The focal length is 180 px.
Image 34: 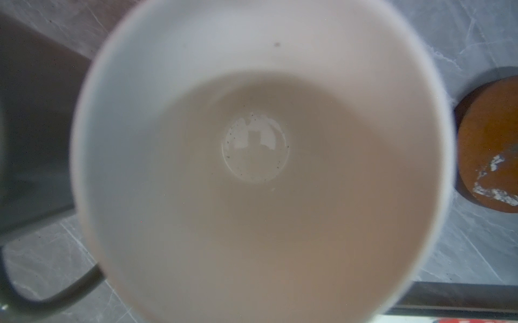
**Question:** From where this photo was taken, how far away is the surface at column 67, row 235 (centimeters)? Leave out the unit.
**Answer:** 17.0

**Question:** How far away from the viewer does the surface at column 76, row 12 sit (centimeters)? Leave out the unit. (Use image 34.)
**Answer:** 15.8

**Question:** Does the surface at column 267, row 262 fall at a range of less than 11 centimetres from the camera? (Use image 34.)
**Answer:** Yep

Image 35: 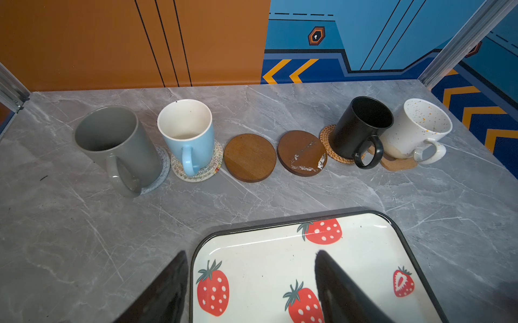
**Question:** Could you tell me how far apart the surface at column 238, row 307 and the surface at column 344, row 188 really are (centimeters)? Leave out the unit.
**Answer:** 27.5

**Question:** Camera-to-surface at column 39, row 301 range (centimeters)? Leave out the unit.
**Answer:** 24.3

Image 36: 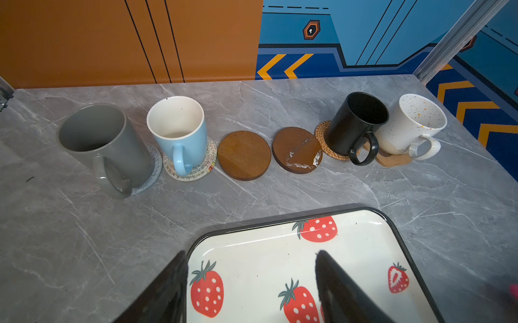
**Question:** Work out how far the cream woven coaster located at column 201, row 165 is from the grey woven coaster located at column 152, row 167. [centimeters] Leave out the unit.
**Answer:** 8.8

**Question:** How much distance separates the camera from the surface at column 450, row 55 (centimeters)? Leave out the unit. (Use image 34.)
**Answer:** 16.0

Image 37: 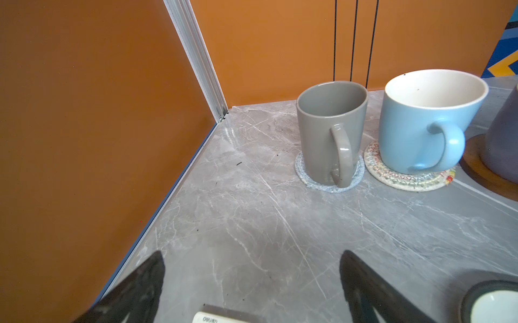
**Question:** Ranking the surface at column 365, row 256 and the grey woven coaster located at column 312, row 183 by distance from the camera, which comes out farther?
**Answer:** grey woven coaster located at column 312, row 183

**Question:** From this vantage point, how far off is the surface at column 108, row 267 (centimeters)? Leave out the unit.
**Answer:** 27.2

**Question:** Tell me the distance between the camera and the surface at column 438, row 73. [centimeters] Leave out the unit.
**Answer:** 21.5

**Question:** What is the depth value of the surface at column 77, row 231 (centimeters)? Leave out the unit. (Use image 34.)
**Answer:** 17.0

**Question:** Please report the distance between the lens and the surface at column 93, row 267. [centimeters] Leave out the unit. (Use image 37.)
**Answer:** 25.5

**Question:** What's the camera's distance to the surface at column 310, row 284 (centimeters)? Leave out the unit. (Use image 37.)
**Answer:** 19.7

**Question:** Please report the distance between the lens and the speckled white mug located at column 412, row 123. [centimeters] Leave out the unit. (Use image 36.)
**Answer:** 33.6

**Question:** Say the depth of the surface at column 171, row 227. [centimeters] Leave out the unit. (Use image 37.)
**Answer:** 30.4

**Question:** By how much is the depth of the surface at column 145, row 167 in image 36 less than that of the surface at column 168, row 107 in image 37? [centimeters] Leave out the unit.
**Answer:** 9.4

